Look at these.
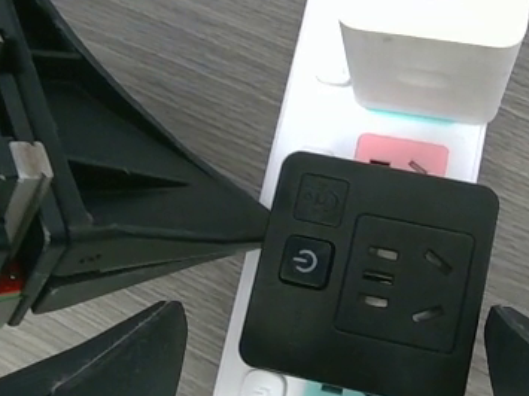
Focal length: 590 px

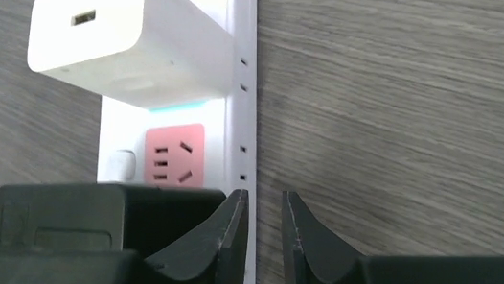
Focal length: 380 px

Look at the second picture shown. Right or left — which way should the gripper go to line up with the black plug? left
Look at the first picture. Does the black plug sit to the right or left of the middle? right
